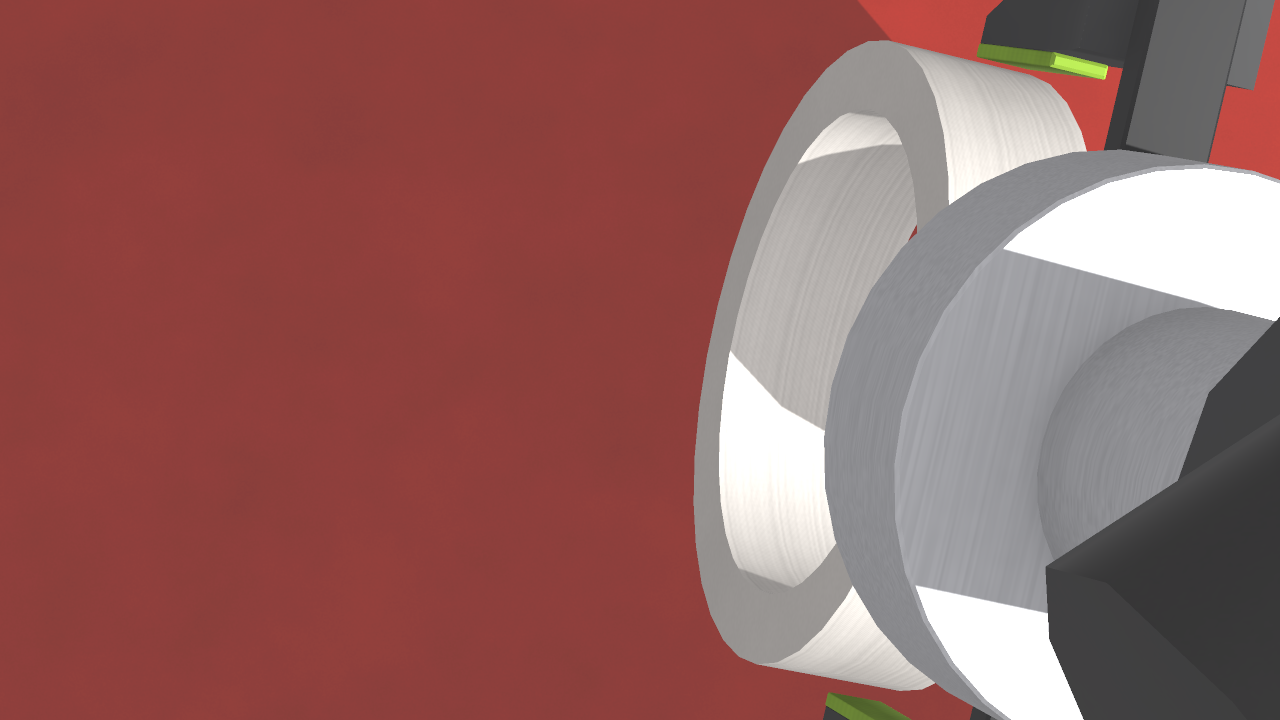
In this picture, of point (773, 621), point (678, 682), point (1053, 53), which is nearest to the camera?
point (1053, 53)

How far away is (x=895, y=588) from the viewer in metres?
0.503

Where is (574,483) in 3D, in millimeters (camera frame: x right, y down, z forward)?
(-25, 47, 1496)

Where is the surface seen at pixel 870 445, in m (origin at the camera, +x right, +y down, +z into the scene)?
(0.029, 0.011, 0.502)

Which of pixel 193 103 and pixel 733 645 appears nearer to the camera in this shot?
pixel 733 645

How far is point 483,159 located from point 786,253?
0.885 m

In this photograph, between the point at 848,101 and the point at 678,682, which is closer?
the point at 848,101

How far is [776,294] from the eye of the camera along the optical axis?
25.30 inches

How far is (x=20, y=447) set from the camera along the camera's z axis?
1.498m

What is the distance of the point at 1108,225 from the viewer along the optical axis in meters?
0.498

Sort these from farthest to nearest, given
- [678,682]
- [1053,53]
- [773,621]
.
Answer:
[678,682] → [773,621] → [1053,53]

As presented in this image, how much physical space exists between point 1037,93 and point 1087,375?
0.110 meters

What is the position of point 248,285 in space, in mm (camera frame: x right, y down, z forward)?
(-150, -29, 1510)

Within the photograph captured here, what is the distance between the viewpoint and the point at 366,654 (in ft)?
4.867

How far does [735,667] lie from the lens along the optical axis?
4.866 feet

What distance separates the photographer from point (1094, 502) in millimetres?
479

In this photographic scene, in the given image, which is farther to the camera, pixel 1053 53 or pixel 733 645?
pixel 733 645

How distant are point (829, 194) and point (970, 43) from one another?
0.905 meters

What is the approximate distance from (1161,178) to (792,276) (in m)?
0.149

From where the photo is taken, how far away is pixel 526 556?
149.1cm

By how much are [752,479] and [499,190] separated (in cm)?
88.7

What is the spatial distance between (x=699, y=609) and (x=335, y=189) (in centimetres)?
21.4

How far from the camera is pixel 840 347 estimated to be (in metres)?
0.647
